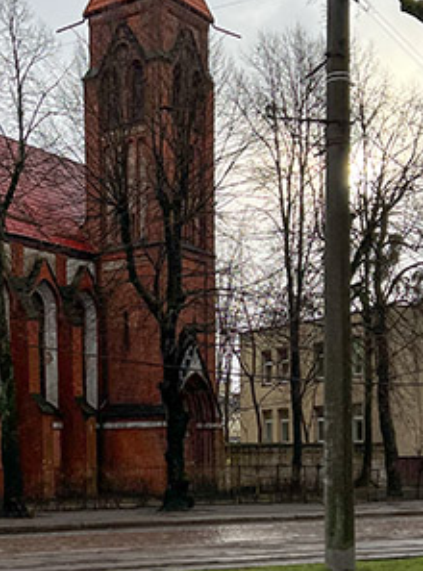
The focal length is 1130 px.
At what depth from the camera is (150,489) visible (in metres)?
38.4

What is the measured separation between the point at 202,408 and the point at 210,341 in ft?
8.09

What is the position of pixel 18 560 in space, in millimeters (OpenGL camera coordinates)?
(-3039, -4316, -17703)

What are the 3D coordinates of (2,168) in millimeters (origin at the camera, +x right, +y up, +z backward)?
(-6039, 3396, -32173)

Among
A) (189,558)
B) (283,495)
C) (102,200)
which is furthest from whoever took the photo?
(283,495)

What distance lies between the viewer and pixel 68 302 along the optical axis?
1551 inches

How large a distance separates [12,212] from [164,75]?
696cm

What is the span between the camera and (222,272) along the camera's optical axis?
107ft

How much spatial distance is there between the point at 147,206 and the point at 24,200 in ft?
26.3

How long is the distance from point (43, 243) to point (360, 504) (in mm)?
13576

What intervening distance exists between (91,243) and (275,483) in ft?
35.1

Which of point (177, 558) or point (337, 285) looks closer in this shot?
point (337, 285)

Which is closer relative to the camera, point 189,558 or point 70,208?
point 189,558

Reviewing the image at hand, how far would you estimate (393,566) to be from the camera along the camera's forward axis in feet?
37.2

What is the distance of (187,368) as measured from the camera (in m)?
38.2

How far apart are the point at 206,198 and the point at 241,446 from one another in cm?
1746

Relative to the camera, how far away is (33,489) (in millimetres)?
36129

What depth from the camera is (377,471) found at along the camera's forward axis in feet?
138

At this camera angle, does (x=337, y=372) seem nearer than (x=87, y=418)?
Yes

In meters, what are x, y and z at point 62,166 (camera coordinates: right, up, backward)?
(-4.50, 3.60, -33.68)

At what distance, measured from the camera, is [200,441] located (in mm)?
41185

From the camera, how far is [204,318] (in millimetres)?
37888

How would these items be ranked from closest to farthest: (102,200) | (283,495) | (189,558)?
(189,558), (102,200), (283,495)
